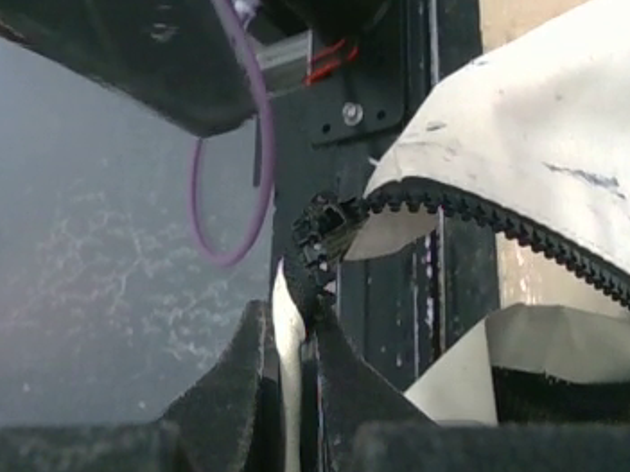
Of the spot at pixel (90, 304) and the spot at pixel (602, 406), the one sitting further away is the spot at pixel (90, 304).
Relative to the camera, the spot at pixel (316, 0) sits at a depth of 18.7 inches.
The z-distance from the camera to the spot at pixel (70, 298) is 23.7 inches.
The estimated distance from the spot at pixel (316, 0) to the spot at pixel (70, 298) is 11.7 inches.
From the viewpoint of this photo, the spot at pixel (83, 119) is 26.0 inches away.
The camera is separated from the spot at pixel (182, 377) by 20.4 inches.
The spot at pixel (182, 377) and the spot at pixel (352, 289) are 5.4 inches apart.
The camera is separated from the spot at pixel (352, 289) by 18.3 inches.
